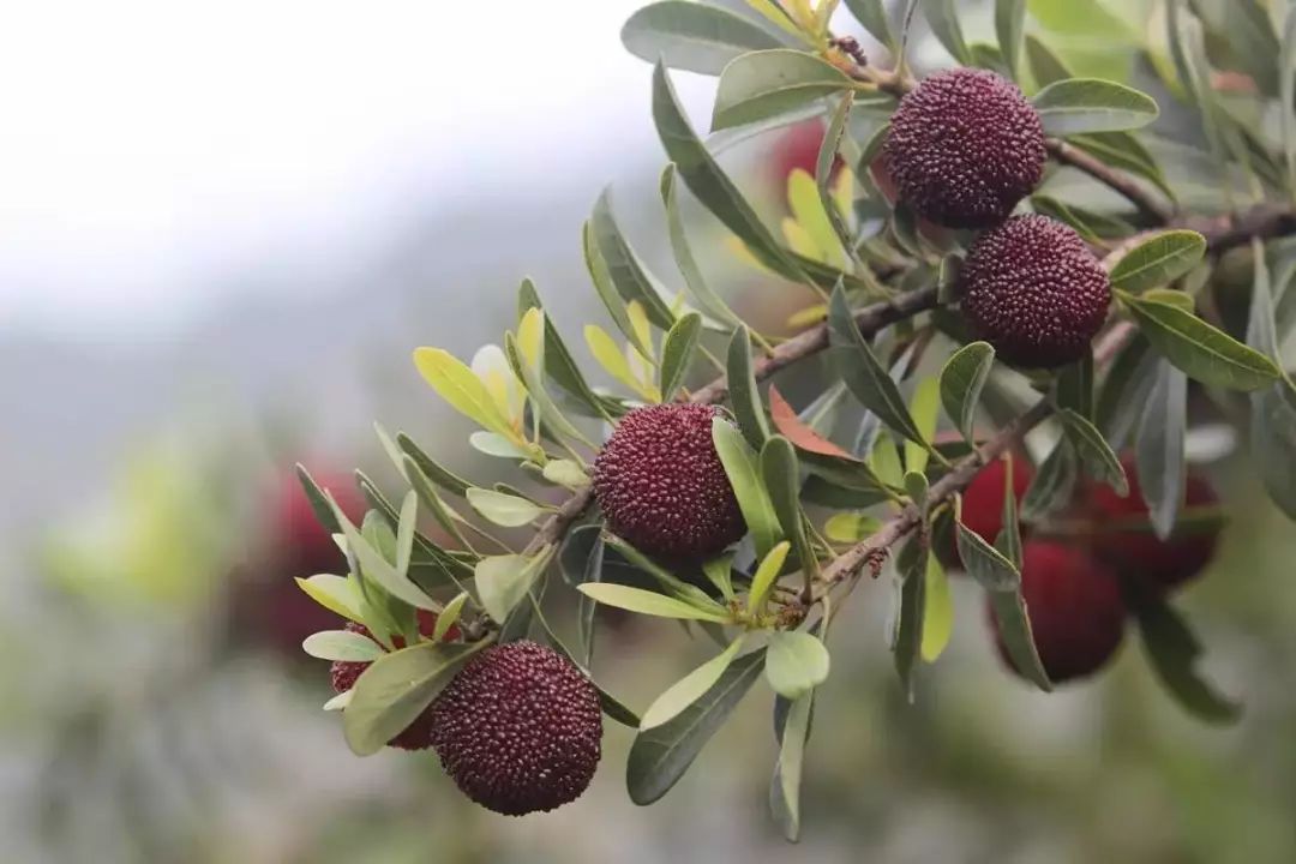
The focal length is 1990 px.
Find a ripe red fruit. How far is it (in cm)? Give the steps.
Location: (519, 730)
Edge pixels: (460, 670), (581, 793)
Span in pixels = √((581 − 460)² + (793 − 670)²) = 173 px
Real span ≈ 2.3 cm
Depth = focal length × real span / span in pixels = 1990 × 2.3 / 173 = 26.5 cm
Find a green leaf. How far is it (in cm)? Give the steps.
Location: (713, 179)
Edge pixels: (653, 72), (791, 277)
Span in pixels = √((791 − 653)² + (277 − 72)²) = 247 px
Real span ≈ 4.0 cm
Depth = focal length × real span / span in pixels = 1990 × 4.0 / 247 = 32.2 cm
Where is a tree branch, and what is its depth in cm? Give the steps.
Location: (763, 372)
Edge pixels: (522, 551), (935, 291)
Span in pixels = √((935 − 522)² + (551 − 291)²) = 488 px
Real span ≈ 7.6 cm
Depth = focal length × real span / span in pixels = 1990 × 7.6 / 488 = 31.0 cm
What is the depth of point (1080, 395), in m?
0.322
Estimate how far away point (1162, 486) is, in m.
0.352
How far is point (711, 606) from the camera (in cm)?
27.6
